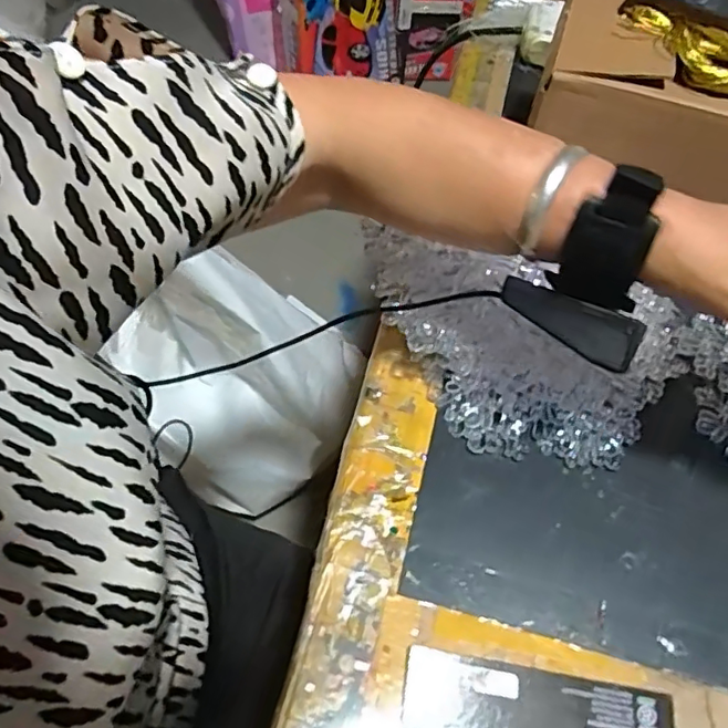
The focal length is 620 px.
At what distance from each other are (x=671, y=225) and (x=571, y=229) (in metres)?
0.041

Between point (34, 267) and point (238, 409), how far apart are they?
803 mm

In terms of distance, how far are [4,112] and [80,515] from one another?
0.451ft

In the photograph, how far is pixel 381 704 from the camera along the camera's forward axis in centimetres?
31.9

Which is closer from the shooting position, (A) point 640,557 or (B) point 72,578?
(B) point 72,578

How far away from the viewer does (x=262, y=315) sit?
85.9 centimetres

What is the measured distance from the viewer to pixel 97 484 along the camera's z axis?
0.739ft

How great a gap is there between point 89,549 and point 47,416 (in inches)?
2.31

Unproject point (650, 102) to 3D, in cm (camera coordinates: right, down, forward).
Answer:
(18.8, -17.3, 39.0)

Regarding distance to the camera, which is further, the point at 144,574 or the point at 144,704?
the point at 144,704

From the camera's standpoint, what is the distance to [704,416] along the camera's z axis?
0.407 metres

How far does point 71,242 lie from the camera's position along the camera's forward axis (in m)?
0.211

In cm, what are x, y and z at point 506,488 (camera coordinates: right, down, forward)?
(8.4, 7.2, 37.5)

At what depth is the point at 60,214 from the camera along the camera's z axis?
202 millimetres

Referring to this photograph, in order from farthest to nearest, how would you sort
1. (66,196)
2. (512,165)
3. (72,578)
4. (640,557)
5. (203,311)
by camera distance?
(203,311) → (640,557) → (512,165) → (72,578) → (66,196)

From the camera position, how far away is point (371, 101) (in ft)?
0.973

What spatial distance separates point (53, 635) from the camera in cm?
22.2

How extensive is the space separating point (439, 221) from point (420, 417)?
0.469ft

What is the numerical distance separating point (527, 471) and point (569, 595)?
0.070 meters

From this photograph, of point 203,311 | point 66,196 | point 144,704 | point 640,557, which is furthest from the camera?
point 203,311

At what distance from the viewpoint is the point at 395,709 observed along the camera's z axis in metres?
0.317

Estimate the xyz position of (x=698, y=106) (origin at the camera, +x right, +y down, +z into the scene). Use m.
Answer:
(0.218, -0.169, 0.386)

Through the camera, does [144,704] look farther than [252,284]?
No
